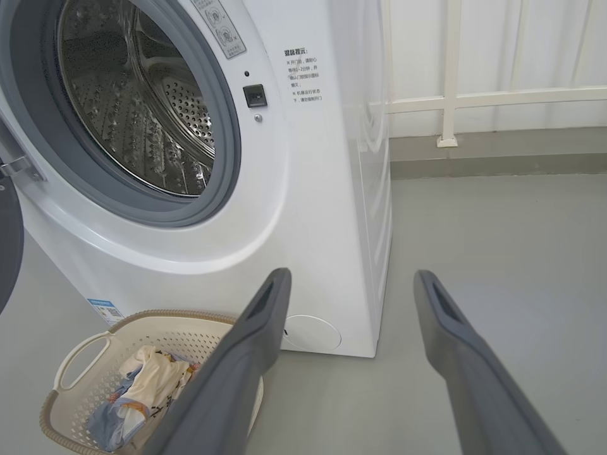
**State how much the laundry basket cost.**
I can't tell the basket's price from the photo.

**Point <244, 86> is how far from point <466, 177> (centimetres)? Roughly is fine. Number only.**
89

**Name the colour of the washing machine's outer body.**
White

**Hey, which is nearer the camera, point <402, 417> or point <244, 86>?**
point <244, 86>

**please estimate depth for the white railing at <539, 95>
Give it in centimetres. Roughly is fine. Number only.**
89

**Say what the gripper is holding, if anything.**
Nothing

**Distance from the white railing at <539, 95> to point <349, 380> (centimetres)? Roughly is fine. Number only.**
102

